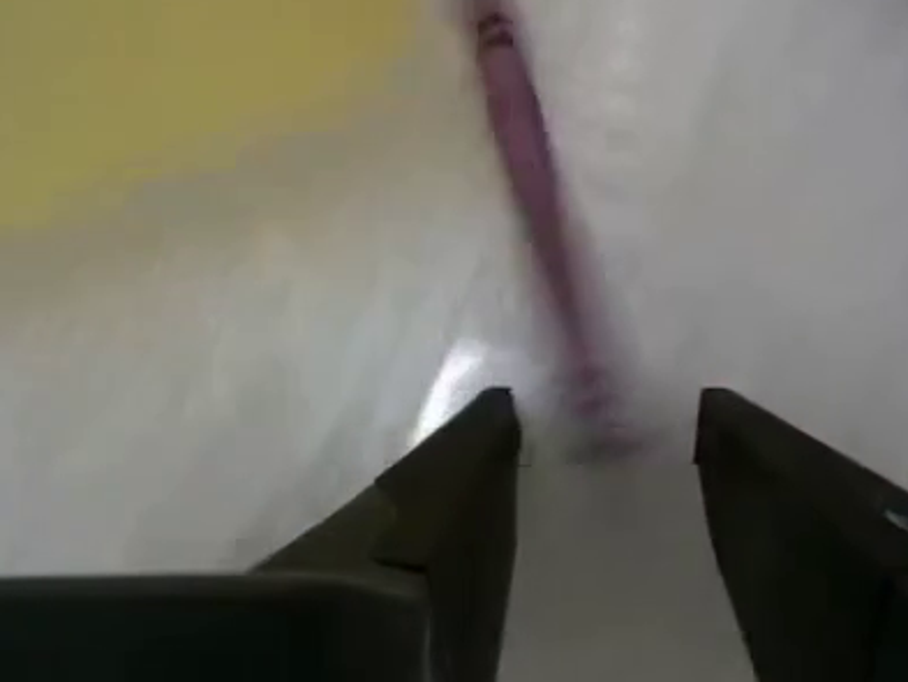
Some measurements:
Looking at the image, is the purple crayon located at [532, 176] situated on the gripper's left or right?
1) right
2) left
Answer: 2
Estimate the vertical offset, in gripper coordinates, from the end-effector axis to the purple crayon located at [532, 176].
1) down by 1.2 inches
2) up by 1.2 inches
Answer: 2
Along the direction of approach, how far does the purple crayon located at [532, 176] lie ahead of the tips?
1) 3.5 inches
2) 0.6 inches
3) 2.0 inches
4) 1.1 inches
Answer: 4
